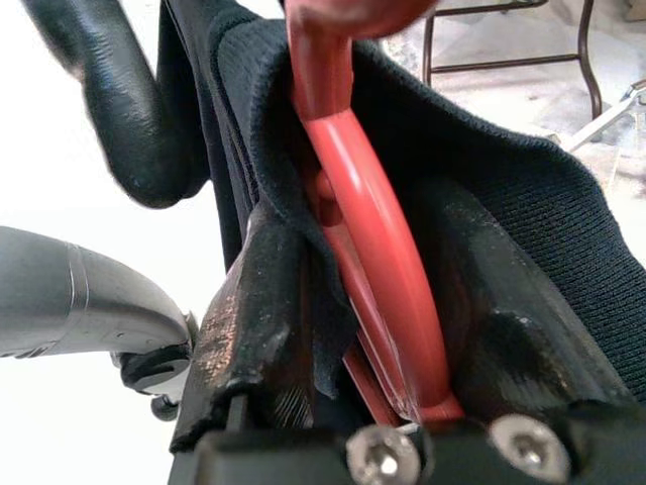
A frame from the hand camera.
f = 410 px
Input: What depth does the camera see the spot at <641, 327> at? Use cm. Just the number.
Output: 8.3
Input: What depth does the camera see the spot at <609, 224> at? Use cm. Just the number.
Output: 8.6
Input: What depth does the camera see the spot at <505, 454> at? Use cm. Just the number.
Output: 5.5
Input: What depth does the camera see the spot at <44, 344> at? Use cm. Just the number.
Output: 29.3
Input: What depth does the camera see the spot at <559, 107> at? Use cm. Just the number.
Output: 103.4
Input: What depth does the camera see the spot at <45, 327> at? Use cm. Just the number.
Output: 28.4
